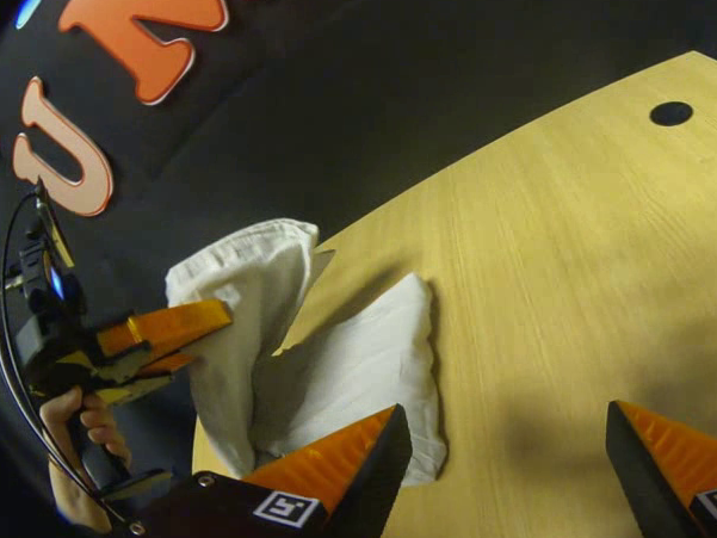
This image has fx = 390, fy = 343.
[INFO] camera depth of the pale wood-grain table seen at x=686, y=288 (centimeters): 19.6
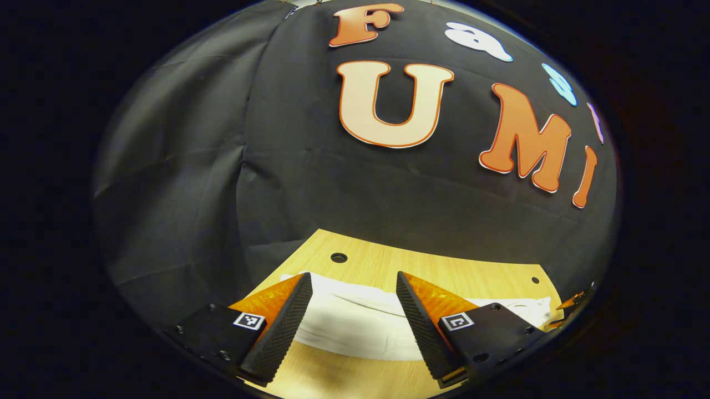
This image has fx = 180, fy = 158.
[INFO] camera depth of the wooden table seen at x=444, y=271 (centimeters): 51.0
